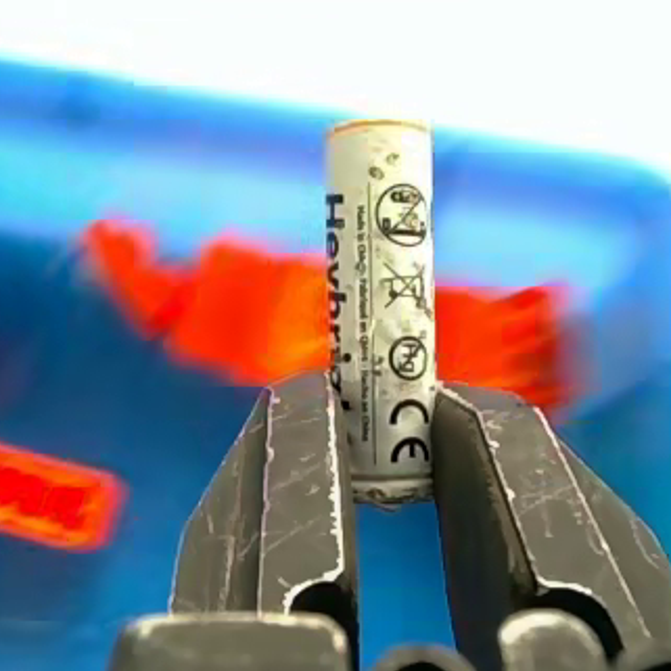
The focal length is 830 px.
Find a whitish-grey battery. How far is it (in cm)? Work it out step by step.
Pixel: (377, 285)
Endpoints: (377, 119), (387, 502)
Size in the image = √((387 − 377)² + (502 − 119)²) = 383 px
Real size ≈ 4.7 cm
Depth = focal length × real size ÷ size in the image = 830 × 4.7 ÷ 383 = 10.2 cm
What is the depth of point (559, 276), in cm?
20.7
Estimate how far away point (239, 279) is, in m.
0.215
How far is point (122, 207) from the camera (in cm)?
21.7
